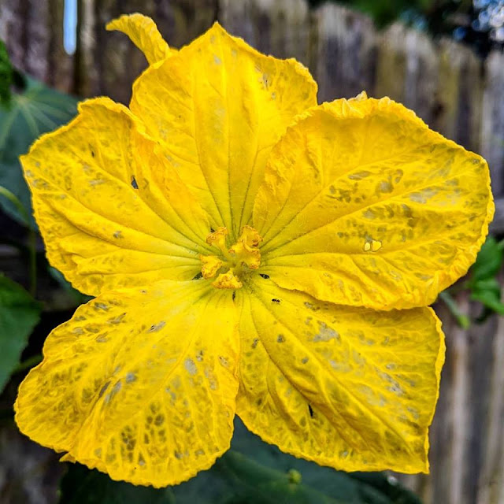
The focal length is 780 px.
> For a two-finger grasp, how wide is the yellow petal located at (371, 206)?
36 mm
